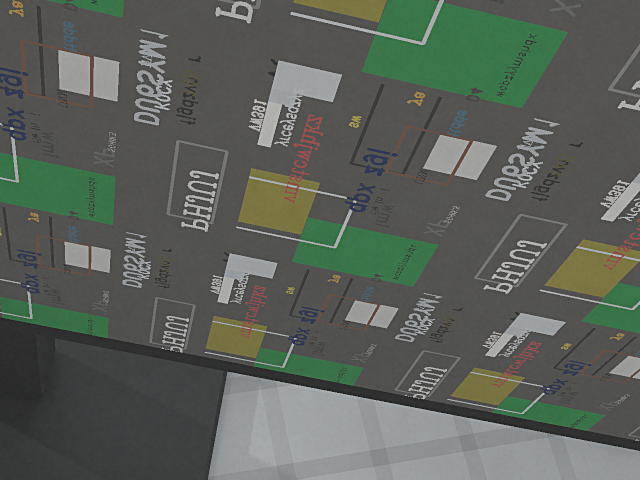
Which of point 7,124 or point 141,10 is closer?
point 141,10

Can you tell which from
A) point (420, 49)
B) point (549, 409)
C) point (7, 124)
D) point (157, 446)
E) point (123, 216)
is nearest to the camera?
point (420, 49)

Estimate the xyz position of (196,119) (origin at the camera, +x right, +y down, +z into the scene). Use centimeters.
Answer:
(-3.1, -3.1, 26.5)

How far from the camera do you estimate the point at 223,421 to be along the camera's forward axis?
50.4 centimetres

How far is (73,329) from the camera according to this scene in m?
0.386

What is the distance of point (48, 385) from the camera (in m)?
0.485

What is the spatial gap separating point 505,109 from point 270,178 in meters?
0.070

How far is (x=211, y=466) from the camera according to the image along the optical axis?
49.2 centimetres

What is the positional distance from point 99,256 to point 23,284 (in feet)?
0.134

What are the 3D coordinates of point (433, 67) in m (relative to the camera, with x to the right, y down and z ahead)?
(0.026, -0.039, 0.237)

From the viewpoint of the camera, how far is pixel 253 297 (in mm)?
346

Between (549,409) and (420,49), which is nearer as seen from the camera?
(420,49)

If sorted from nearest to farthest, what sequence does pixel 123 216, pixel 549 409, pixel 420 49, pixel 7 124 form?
pixel 420 49 → pixel 7 124 → pixel 123 216 → pixel 549 409

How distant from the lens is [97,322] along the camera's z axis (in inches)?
14.88

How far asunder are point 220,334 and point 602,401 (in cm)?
14.3

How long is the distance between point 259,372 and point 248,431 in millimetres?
112

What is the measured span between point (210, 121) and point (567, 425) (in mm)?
215

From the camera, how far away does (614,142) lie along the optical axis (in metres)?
0.252

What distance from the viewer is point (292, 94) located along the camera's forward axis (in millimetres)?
251

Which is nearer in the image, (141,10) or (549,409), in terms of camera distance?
(141,10)

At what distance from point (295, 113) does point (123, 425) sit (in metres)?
0.268

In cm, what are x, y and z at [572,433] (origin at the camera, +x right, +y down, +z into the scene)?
(10.1, 7.7, 41.4)

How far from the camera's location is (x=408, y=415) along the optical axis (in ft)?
1.721
